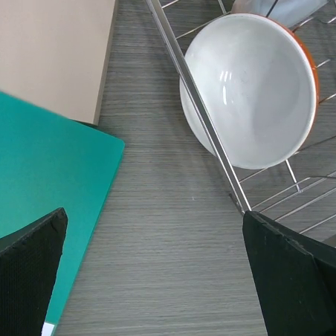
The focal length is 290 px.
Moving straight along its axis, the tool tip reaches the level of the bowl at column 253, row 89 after 116 millimeters.
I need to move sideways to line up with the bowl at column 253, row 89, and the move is 73 millimeters to the right.
